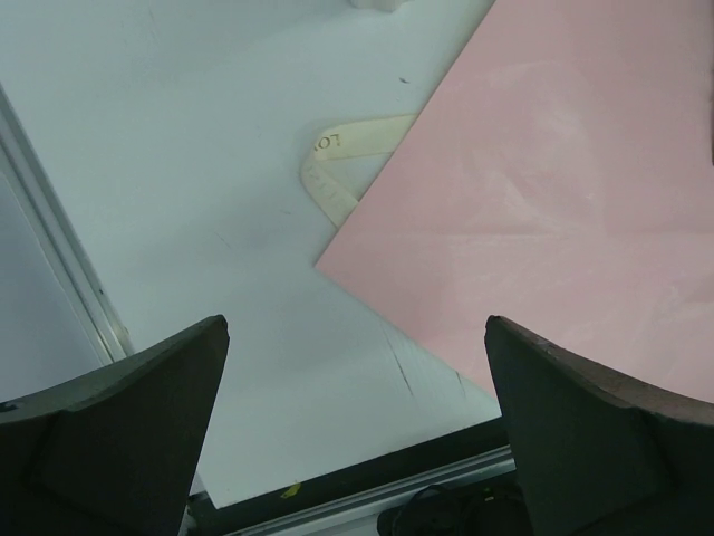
For the point at <316, 437> and the point at <638, 45>, whose distance to the camera is larger? the point at <316, 437>
Does the point at <427, 42> appear deeper in the image than the point at <445, 430>? (yes/no) no
i need the depth for the point at <530, 64> 303 millimetres
What's the camera's distance to the point at <562, 126>? 309 millimetres
Depth reading at the point at <253, 16>? 316 millimetres
distance from the point at <427, 42> to the point at <316, 437>? 321 millimetres
